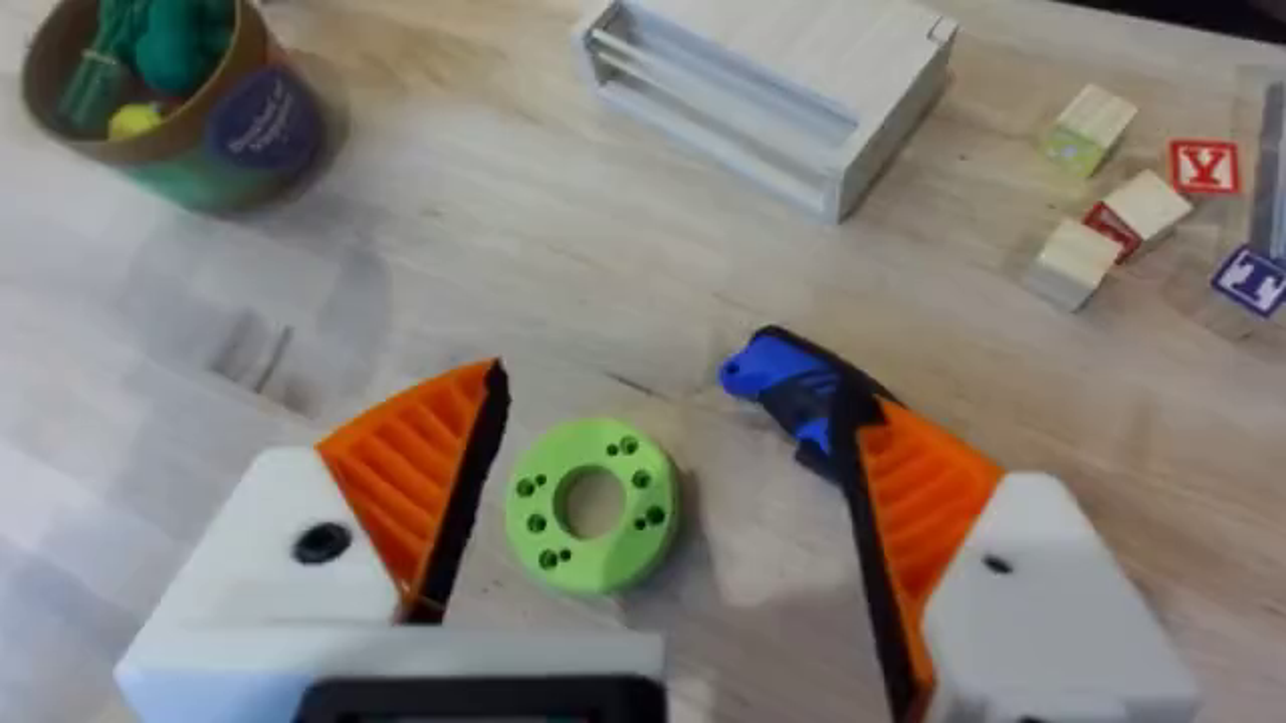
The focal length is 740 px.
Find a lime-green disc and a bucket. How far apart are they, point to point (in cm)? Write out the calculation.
Lime-green disc: pixel (599, 563), depth ≈ 35.7 cm
Bucket: pixel (226, 153), depth ≈ 42.6 cm
Difference in the image plane ≈ 31.1 cm
Depth difference = 42.6 − 35.7 = 6.9 cm
Total distance = √(difference in the image plane² + depth difference²) = √(31.1² + 6.9²) = 31.9 cm
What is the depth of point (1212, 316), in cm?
35.4
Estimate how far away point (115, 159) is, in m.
0.406
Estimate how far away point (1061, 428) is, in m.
0.360
